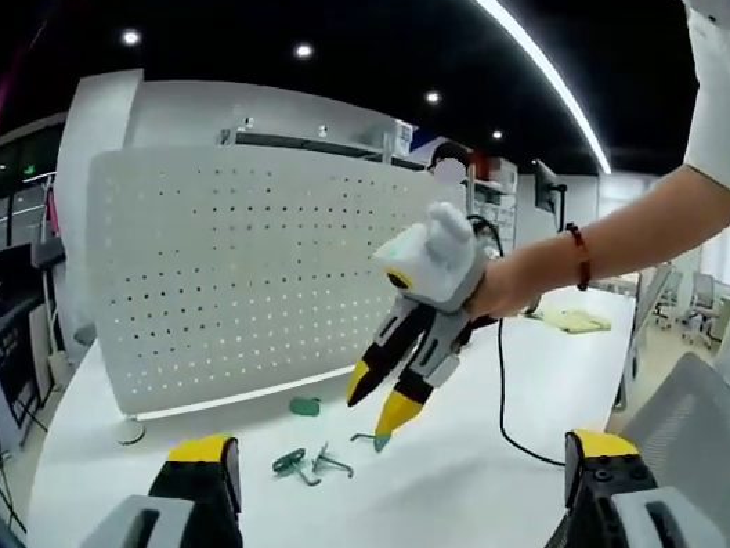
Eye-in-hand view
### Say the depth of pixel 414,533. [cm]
17.9 cm.

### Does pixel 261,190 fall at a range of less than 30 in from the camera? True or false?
True.

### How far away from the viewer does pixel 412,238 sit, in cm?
23.5 cm.

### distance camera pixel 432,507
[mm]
210 mm.

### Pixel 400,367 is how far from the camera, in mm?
526 mm.

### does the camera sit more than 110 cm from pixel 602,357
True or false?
False.

